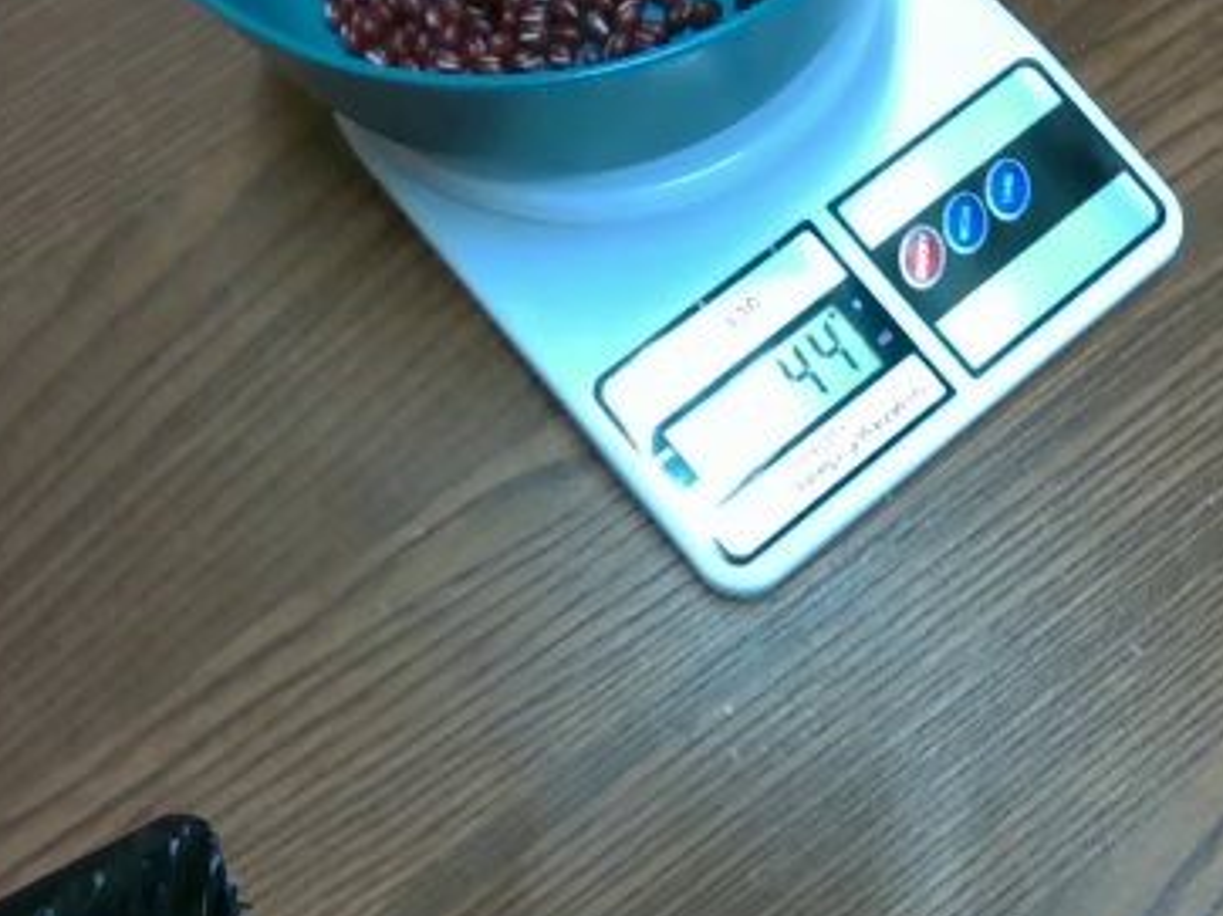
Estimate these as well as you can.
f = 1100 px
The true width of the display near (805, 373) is 2 cm.
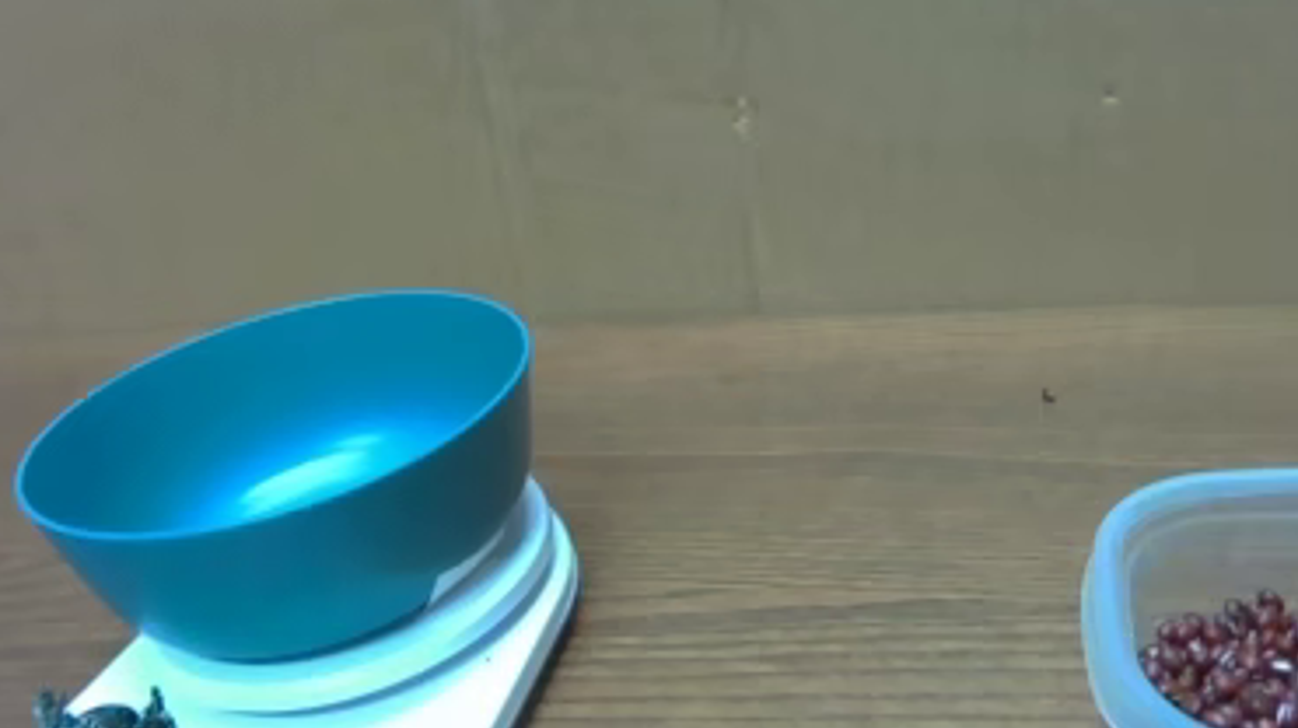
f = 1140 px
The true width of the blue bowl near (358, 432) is 14 cm.
